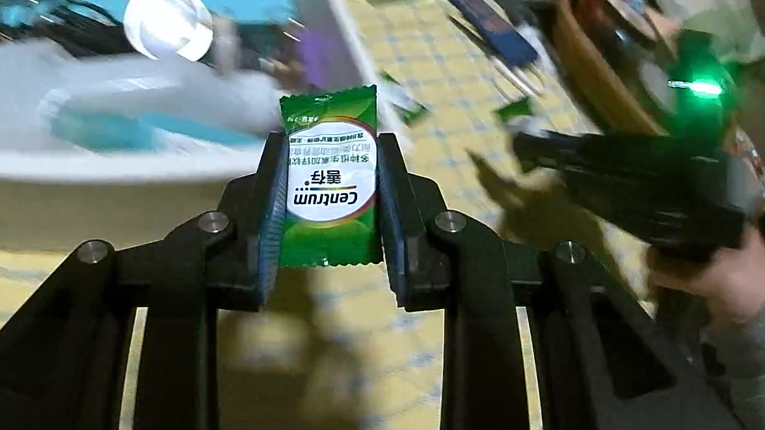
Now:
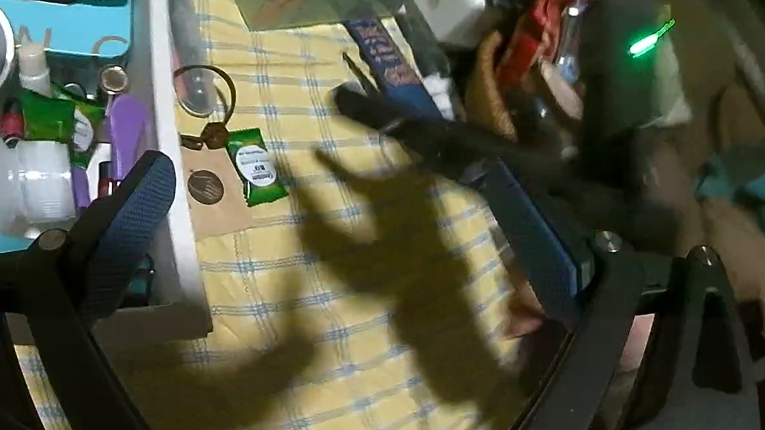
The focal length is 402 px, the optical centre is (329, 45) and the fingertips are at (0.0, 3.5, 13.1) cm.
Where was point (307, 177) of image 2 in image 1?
[442, 104]
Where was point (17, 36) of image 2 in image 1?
[209, 12]
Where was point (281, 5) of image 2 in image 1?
out of view
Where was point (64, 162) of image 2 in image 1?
[271, 84]
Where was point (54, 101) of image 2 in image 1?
[244, 55]
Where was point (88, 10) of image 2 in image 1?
out of view
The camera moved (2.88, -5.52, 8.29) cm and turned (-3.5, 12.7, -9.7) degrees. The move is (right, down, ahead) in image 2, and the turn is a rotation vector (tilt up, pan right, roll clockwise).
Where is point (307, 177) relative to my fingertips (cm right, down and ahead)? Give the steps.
In image 1: (442, 104)
Lens distortion: small
With the camera's turn undone = (442, 104) rotated by (3.5, -12.7, 9.7) degrees = (341, 88)
Disparity in y = 88 − 177 = -89 px
Pixels from centre = 88 − 45 = 43 px
Depth = (focal length × move down − pixels from centre × move ahead) ÷ disparity = (402 × (-5.52) − 43 × 8.29) ÷ (-89) = (-2219.04 − 356.47) ÷ (-89) = -2575.51 ÷ (-89) = 28.9 cm
Right of the camera ≈ -1.6 cm
Down from the camera ≈ 9.9 cm
From the fingertips = (right, down, depth) − fingertips = (-1.6, 9.9, 28.9) − (0.0, 3.5, 13.1) = (-1.6, 6.4, 15.8) cm
Would closing now pinch that exact spot? no
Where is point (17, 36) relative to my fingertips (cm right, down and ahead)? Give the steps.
In image 1: (209, 12)
Lens distortion: too large to triangulate
Depth by eye ≈ 17.4 cm
Right of the camera ≈ -17.3 cm
Down from the camera ≈ -0.5 cm
From the fingertips = (right, down, depth) − fingertips = (-17.3, -0.5, 17.4) − (0.0, 3.5, 13.1) = (-17.3, -4.0, 4.3) cm
Would closing now pinch that exact spot? no
